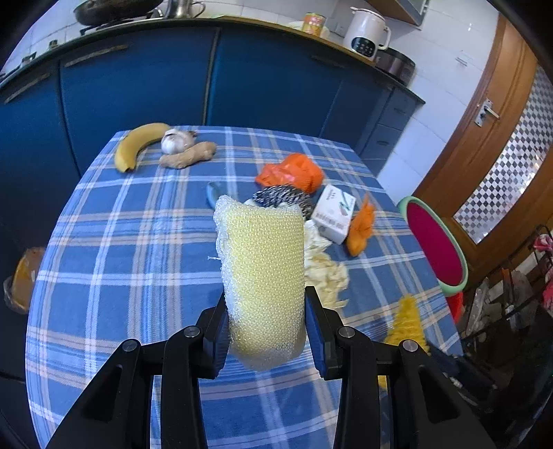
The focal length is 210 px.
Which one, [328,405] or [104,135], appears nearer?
[328,405]

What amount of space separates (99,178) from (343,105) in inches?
32.49

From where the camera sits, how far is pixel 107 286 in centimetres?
15.5

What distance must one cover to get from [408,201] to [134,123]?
66.8 centimetres

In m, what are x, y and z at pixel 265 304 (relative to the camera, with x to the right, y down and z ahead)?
(-0.003, 0.030, 0.089)

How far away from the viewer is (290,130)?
0.687m

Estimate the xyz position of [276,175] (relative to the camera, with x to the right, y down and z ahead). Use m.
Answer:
(0.006, -0.080, 0.273)

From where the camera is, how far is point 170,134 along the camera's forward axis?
0.280 m

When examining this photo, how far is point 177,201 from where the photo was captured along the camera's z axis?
9.51 inches

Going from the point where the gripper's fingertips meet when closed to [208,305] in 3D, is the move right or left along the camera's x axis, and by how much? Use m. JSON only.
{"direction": "left", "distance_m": 0.055}

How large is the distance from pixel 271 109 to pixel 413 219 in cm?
51.9

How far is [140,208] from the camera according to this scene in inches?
8.75

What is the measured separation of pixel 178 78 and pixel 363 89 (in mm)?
696

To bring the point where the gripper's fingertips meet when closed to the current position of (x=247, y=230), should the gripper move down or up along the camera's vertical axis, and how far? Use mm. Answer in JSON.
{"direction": "up", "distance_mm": 37}

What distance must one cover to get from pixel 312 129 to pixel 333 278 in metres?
0.719

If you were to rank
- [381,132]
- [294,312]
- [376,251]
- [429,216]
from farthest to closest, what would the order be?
[381,132] > [429,216] > [376,251] > [294,312]

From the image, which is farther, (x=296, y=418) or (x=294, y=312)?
(x=296, y=418)

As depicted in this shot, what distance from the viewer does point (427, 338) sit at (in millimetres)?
195

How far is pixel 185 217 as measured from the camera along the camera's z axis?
23.0 centimetres

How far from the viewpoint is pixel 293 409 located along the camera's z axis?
13.2 centimetres

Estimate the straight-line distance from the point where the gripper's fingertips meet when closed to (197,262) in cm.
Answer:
10.0

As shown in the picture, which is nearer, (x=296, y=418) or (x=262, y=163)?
(x=296, y=418)

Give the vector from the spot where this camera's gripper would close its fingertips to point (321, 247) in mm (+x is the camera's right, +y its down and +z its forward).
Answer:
(49, -23, 77)

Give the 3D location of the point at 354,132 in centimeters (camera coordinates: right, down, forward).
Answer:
(38.8, -48.8, 86.4)

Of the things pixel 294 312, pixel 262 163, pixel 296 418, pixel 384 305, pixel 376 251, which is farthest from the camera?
pixel 262 163

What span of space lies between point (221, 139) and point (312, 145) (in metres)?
0.194

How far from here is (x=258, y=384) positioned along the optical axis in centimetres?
14.2
